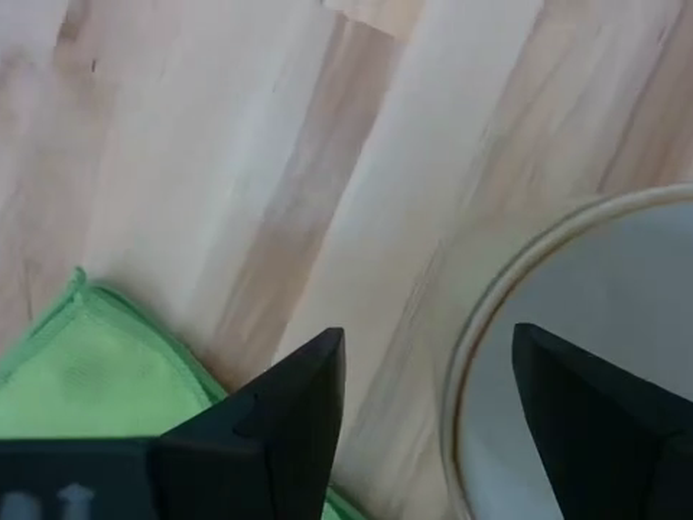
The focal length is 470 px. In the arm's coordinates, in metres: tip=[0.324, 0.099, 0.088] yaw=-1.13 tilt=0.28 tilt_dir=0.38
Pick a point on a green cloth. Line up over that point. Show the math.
Green cloth: at (98, 377)
Spot straight below the gripper: (405, 294)
Offset right in the image ≈ -0.128 m
Offset up in the image ≈ -0.032 m
Image right, in the arm's axes = (cos(yaw), sin(yaw)) = (cos(-1.13), sin(-1.13)) = (0.427, -0.904)
Image up, in the arm's axes = (-sin(yaw), cos(yaw)) = (0.904, 0.427)
Move = offset right * image right + offset up * image up = -0.128 * (0.427, -0.904) + (-0.032) * (0.904, 0.427) = (-0.084, 0.102) m
New position = tip + move = (0.324, 0.099) + (-0.084, 0.102) = (0.240, 0.201) m
Distance to move = sqrt((-0.084)^2 + 0.102^2) = 0.132 m
Lined up to begin with (within 0.02 m)? 0.132 >= 0.02, so no
